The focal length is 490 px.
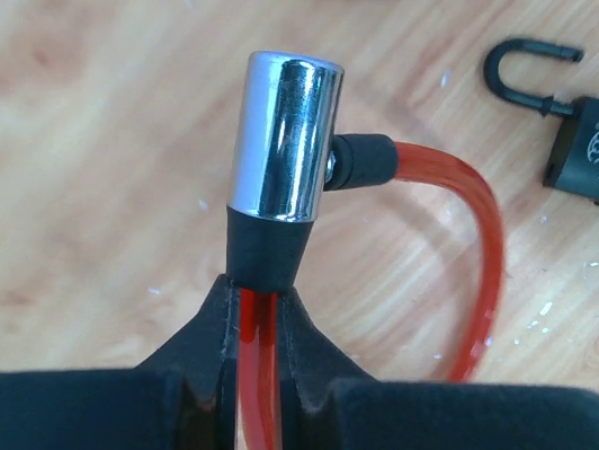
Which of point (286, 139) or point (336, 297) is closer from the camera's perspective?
point (286, 139)

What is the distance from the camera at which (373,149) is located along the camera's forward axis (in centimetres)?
13.7

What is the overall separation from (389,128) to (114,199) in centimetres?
17.9

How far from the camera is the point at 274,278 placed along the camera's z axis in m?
0.12

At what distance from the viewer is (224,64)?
300mm

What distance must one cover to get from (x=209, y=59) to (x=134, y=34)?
51mm

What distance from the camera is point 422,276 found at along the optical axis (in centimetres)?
30.6

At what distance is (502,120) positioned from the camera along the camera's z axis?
0.980 ft

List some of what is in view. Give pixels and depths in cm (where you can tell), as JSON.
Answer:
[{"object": "chrome barrel", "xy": [285, 135], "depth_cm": 11.3}, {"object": "red cable", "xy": [490, 250]}]

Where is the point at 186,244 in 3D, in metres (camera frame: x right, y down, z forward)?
(-0.073, 0.012, 0.308)

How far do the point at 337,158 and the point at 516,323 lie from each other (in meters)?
0.23

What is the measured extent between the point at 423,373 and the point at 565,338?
0.09m

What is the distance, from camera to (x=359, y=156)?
13.5cm

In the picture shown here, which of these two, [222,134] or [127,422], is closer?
[127,422]

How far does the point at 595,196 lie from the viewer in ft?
0.92

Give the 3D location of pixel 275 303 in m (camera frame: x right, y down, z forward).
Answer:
(-0.006, 0.020, 0.123)

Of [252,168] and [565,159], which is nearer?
[252,168]

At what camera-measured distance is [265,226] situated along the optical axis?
11.9cm
